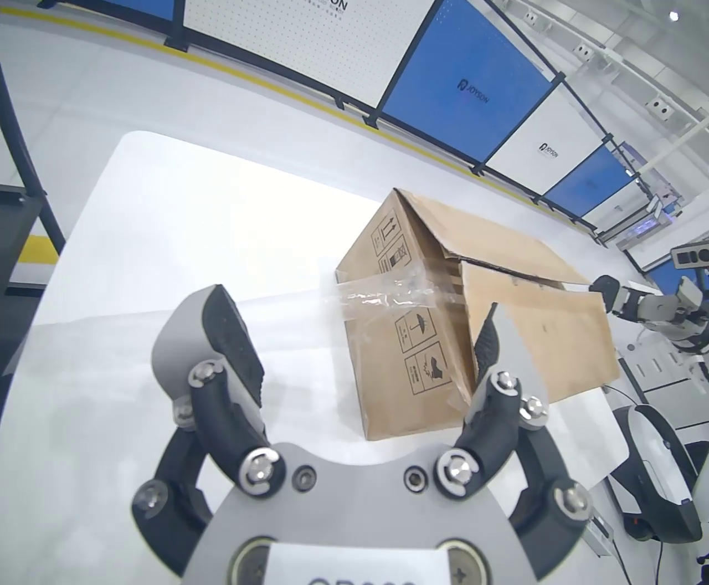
line length the surface at (443, 544) to the surface at (208, 131) (inches): 68
3D distance between the surface at (621, 397) and the surface at (468, 55) (inches): 119
the surface at (443, 544) vs the surface at (208, 131) nearer: surface at (443, 544)
which farther the surface at (140, 340) vs the surface at (621, 397): surface at (621, 397)
range the surface at (140, 340) to the surface at (379, 446) (inches): 11
